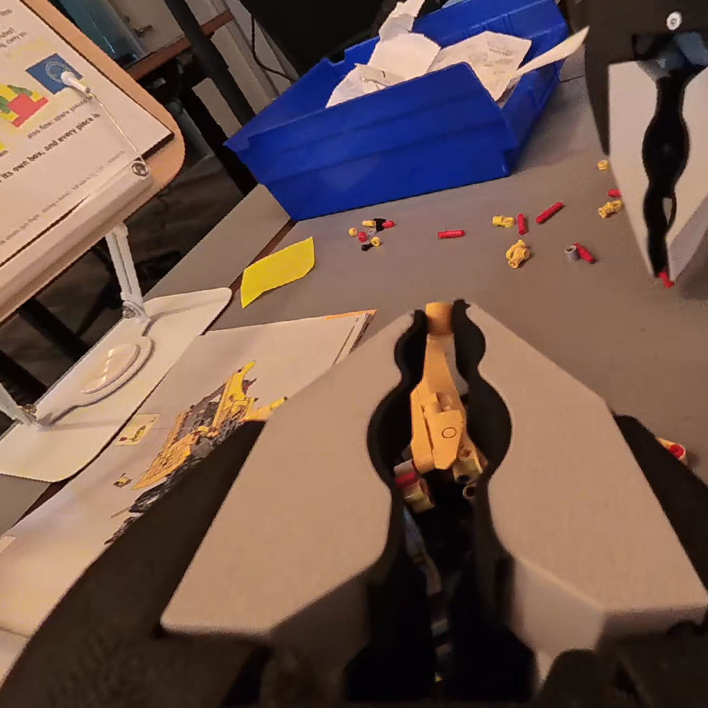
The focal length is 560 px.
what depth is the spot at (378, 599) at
The camera is 7.0 centimeters from the spot at (378, 599).
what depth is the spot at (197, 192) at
The camera is 410.3 centimeters from the spot at (197, 192).
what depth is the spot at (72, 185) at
The camera is 46.1 centimeters from the spot at (72, 185).
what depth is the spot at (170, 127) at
The camera is 51.6 centimeters from the spot at (170, 127).
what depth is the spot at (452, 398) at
The camera is 24.9 centimeters from the spot at (452, 398).
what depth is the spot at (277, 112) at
The camera is 64.6 centimeters from the spot at (277, 112).
